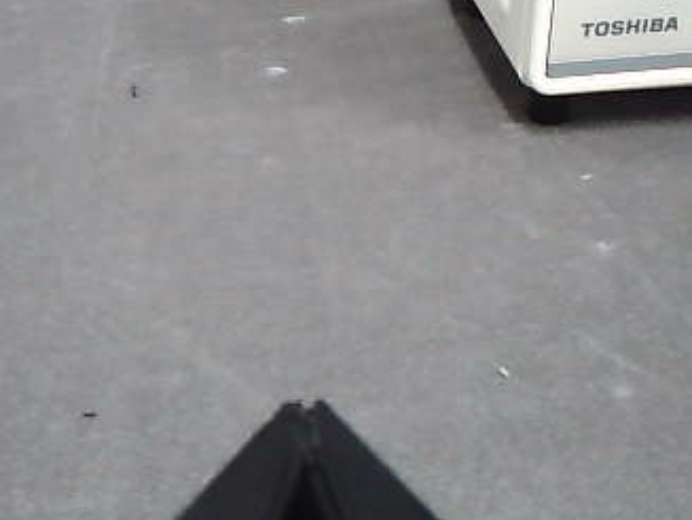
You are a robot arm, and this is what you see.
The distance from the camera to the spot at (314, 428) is 0.12 m.
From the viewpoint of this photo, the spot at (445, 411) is 0.30 m away.
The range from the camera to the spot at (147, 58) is 0.53 m.
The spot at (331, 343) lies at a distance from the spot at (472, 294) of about 0.06 m.
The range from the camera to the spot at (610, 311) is 0.34 m.
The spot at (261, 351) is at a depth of 0.32 m.
